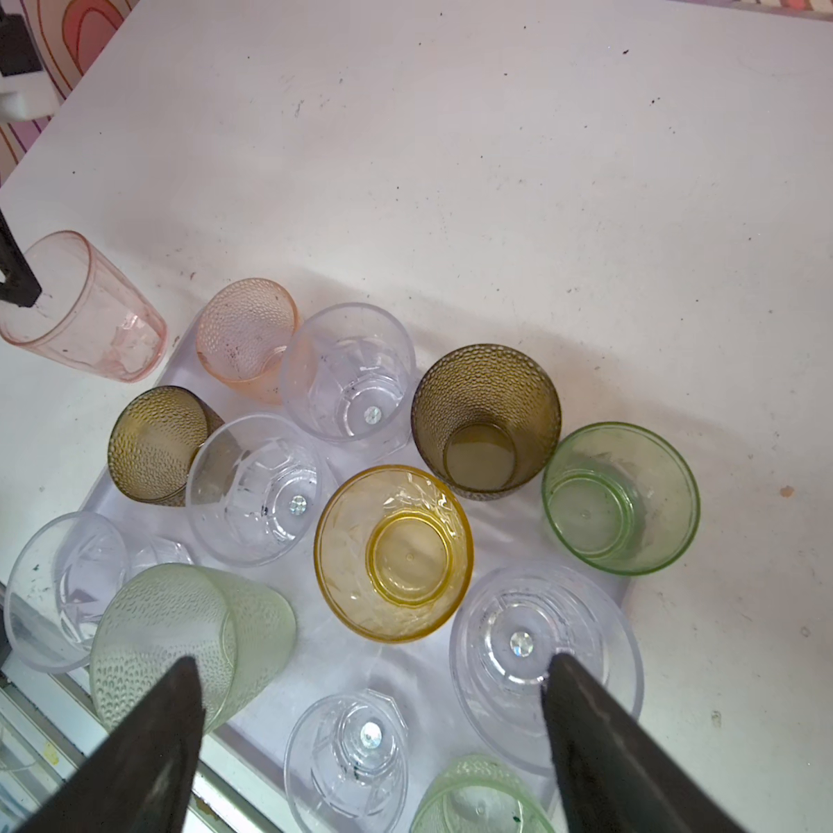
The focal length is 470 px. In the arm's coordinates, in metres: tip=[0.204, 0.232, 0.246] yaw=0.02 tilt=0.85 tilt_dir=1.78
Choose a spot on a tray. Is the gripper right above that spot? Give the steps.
Tray: pixel (334, 663)
Going straight down, the gripper lands at: (422, 635)
Error right in the image ≈ -0.067 m
Error up in the image ≈ -0.023 m
Image right, in the arm's axes = (cos(yaw), sin(yaw)) = (cos(0.02), sin(0.02)) = (1.000, 0.020)
Image up, in the arm's axes = (-sin(yaw), cos(yaw)) = (-0.020, 1.000)
Move = error right × image right + error up × image up = -0.067 × (1.000, 0.020) + (-0.023) × (-0.020, 1.000) = (-0.067, -0.024) m
Target = tip + move = (0.204, 0.232) + (-0.067, -0.024) = (0.137, 0.208) m
Length of the move = √((-0.067)² + (-0.024)²) = 0.071 m
Lined up (within 0.02 m)? 0.071 ≥ 0.02, so no
